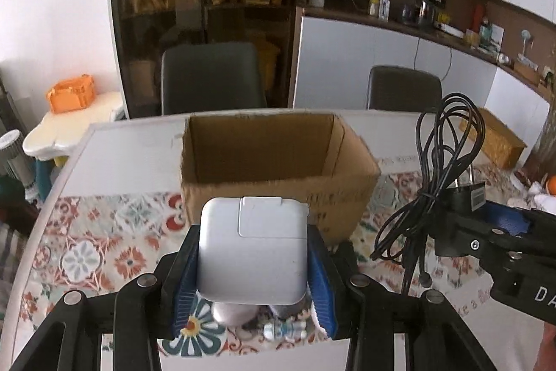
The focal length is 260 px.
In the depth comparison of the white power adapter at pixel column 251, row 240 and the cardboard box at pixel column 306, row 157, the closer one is the white power adapter.
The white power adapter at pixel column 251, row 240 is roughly 4.2 cm across.
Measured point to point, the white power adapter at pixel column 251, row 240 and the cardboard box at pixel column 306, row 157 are 34.5 cm apart.
